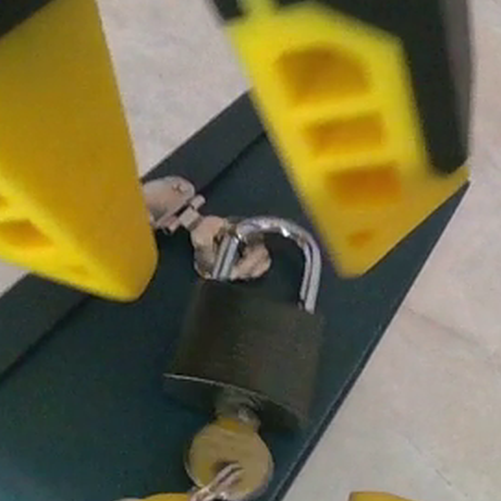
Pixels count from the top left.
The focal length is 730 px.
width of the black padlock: 30 millimeters
